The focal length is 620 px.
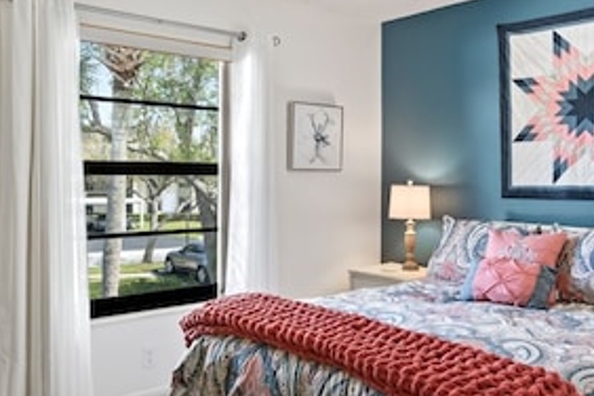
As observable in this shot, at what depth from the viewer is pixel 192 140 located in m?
3.94

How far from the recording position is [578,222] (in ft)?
12.1

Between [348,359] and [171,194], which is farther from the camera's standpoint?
[171,194]

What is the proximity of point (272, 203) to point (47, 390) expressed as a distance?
170 cm

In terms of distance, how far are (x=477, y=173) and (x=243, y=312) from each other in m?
2.30

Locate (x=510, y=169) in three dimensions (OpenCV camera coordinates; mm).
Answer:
(1377, -190, 3996)

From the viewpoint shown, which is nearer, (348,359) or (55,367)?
(348,359)

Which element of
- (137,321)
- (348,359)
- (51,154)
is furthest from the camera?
(137,321)

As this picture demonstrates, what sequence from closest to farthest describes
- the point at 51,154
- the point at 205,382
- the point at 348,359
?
the point at 348,359 → the point at 205,382 → the point at 51,154

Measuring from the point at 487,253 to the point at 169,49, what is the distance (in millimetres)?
2163

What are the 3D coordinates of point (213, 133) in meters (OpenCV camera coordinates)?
(-0.55, -0.43, 4.03)

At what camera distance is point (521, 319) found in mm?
2662

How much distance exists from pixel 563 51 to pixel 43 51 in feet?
9.69

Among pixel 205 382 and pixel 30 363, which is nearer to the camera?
pixel 205 382

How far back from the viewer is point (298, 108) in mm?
4291

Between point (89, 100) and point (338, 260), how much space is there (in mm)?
2116

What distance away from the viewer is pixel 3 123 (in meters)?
3.05

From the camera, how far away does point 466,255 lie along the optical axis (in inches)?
136

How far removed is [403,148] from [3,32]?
284 cm

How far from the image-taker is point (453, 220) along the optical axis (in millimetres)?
3965

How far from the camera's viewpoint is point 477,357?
1.94 meters

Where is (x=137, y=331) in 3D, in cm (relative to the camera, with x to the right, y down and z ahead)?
(-94, 78, 367)

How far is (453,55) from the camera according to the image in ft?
14.2
